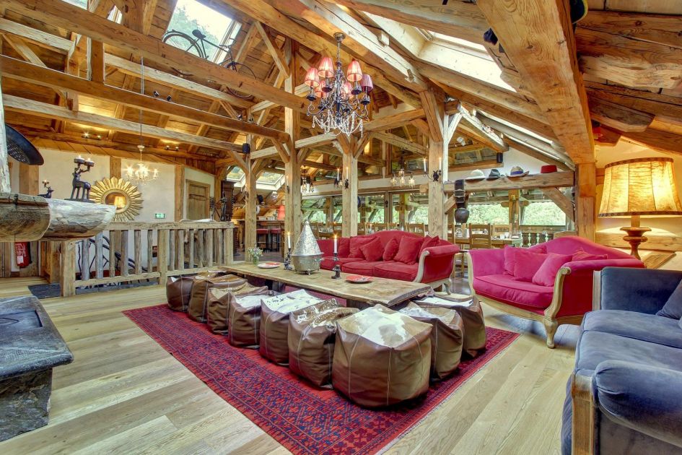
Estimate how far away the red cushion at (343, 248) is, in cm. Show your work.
Opposite edges: (344, 237), (342, 257)
Physical span ~ 34.5 cm
Apparent span = sqrt((344 - 342)**2 + (257 - 237)**2) = 20 px
Focal length ~ 300 px
Distance = focal length * physical span / apparent span = 300 * 34.5 / 20 = 517.5 cm
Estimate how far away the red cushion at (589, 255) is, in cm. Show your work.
Opposite edges: (571, 257), (606, 255)
Physical span ~ 30.3 cm
Apparent span = sqrt((606 - 571)**2 + (257 - 255)**2) = 35 px
Distance = focal length * physical span / apparent span = 300 * 30.3 / 35 = 259.7 cm
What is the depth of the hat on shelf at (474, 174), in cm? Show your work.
Opposite edges: (464, 178), (485, 177)
Physical span ~ 33.5 cm
Apparent span = sqrt((485 - 464)**2 + (178 - 177)**2) = 21 px
Distance = focal length * physical span / apparent span = 300 * 33.5 / 21 = 478.6 cm
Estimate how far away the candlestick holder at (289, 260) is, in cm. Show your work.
Opposite edges: (288, 248), (290, 270)
Physical span ~ 26.6 cm
Apparent span = sqrt((290 - 288)**2 + (270 - 248)**2) = 22 px
Distance = focal length * physical span / apparent span = 300 * 26.6 / 22 = 362.7 cm
